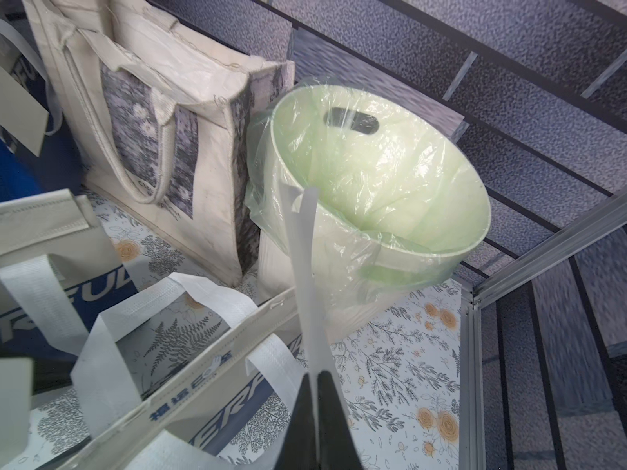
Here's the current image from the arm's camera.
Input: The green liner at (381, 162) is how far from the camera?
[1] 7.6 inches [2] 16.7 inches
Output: 2
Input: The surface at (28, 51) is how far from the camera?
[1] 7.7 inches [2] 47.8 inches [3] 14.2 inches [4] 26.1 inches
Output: 3
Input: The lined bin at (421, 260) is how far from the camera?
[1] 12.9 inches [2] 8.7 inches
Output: 2
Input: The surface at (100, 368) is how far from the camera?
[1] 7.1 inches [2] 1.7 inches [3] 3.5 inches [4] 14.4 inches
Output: 1
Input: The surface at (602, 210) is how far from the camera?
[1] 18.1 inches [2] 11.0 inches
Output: 1
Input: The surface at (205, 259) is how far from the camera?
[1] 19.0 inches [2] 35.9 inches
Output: 1
